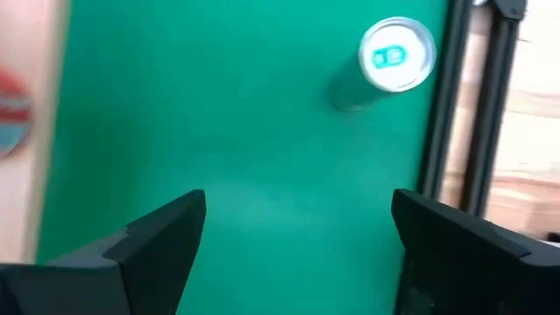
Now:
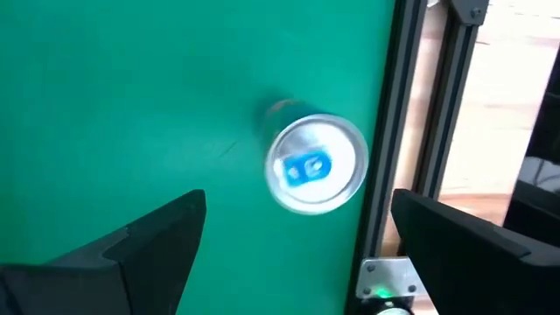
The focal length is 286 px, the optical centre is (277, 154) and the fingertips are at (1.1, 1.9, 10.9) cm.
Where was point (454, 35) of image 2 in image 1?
[498, 30]
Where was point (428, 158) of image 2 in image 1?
[480, 139]
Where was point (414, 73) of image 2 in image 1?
[464, 60]
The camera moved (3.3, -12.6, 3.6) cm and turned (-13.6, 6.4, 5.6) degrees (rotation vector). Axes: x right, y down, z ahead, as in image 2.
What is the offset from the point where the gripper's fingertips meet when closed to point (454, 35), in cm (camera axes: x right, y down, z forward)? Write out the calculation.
Same point in image 1: (498, 30)
Lens distortion: small
With the camera's turn undone = (498, 30) rotated by (13.6, -6.4, -5.6) degrees = (462, -69)
Shift in y = -69 - 35 = -104 px
Pixels from centre = -69 - 154 = -223 px
Depth = (focal length * move down - pixels from centre * move ahead) / shift = (286 * (-12.6) - (-223) * 3.6) / (-104) = (-3603.6 - (-802.8)) / (-104) = -2800.8 / (-104) = 26.9 cm
Right of the camera ~ 16.9 cm
Down from the camera ~ -11.4 cm
Offset = (right, down, depth) - fingertips = (16.9, -11.4, 26.9) - (1.1, 1.9, 10.9) = (15.8, -13.3, 16.0) cm
If I closed now, would that point be between the fingertips? no
